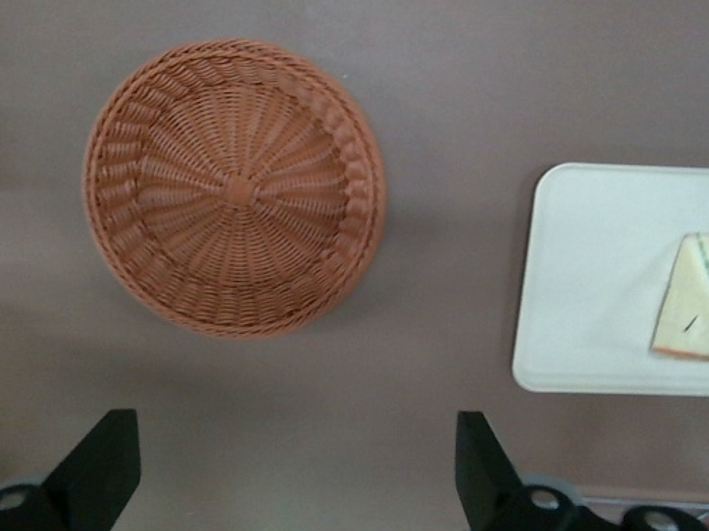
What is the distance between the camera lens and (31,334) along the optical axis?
61.7cm

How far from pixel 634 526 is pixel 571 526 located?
1.1 cm

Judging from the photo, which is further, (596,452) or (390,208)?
(596,452)

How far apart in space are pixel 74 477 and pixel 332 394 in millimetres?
548

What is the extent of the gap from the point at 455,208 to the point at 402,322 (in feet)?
0.47

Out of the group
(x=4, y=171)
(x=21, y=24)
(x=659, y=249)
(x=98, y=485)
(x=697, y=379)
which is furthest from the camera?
(x=697, y=379)

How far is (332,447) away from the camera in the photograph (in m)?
0.67

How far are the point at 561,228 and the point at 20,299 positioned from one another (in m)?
0.61

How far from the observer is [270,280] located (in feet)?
1.94

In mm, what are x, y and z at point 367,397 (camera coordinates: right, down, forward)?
(15, 157, 653)

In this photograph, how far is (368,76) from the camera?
0.55 meters

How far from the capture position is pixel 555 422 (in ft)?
2.20

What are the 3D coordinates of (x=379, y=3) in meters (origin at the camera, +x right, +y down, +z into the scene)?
(0.025, -0.261, 0.530)

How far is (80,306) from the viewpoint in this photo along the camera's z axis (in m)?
0.61

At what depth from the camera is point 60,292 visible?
604 mm

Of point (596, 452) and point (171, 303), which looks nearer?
point (171, 303)

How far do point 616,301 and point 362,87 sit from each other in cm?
37.3

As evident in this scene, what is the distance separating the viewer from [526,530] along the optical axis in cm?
9.7

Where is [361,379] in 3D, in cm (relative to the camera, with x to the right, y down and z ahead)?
(0.8, 13.4, 64.6)

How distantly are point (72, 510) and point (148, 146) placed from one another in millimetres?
493

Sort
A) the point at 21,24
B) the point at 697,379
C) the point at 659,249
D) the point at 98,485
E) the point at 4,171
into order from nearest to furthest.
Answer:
the point at 98,485, the point at 21,24, the point at 4,171, the point at 659,249, the point at 697,379

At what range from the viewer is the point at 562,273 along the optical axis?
613mm

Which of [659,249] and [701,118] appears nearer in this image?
[701,118]
